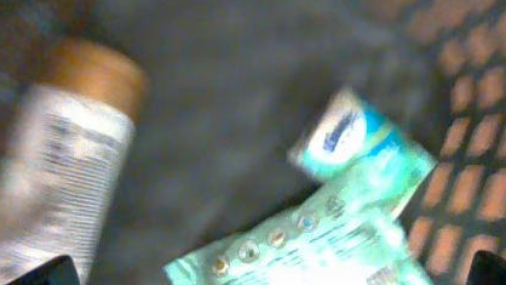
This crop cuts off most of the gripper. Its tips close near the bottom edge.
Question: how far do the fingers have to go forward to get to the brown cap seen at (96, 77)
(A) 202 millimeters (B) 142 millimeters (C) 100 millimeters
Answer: (B)

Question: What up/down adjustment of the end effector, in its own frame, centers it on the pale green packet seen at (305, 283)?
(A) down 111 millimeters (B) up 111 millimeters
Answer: (A)

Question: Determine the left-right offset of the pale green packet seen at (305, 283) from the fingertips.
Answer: right 19 millimeters

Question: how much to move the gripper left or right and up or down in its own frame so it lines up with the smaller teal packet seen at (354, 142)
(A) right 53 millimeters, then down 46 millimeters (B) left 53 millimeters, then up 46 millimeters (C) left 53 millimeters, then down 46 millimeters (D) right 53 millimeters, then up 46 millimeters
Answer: (A)

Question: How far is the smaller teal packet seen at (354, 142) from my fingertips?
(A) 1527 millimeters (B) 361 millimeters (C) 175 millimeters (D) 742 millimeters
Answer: (C)

